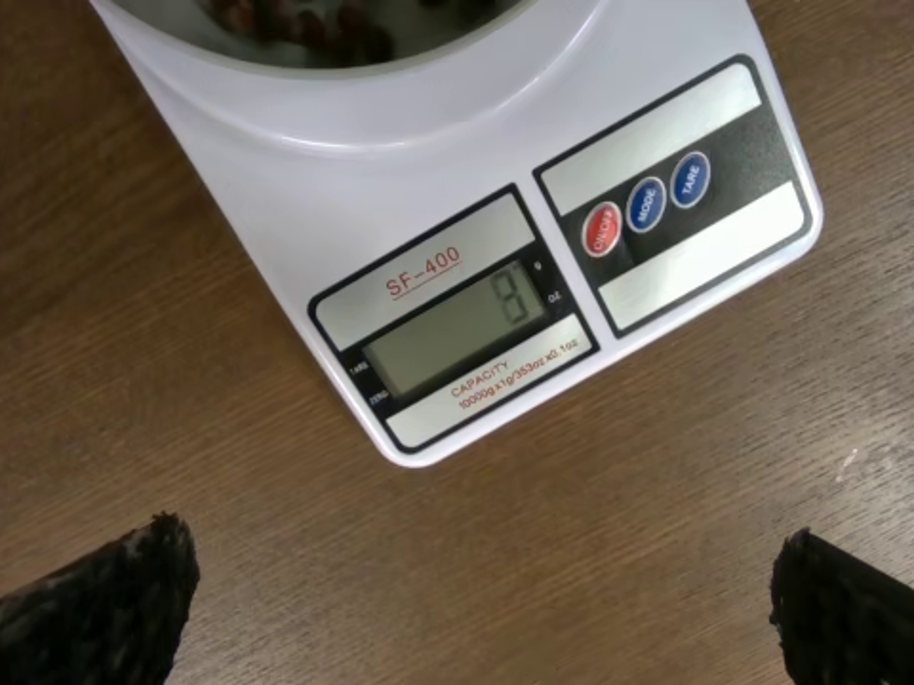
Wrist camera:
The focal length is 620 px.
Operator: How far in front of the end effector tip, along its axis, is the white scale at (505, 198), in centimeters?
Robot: 10 cm.
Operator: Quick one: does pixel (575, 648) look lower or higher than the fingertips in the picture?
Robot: Lower.
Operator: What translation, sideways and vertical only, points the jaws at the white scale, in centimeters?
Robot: 0 cm right, 3 cm up.
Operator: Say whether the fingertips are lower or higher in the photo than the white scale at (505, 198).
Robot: Lower.
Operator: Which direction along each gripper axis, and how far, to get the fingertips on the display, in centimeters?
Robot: 0 cm right, 0 cm up, 10 cm forward.
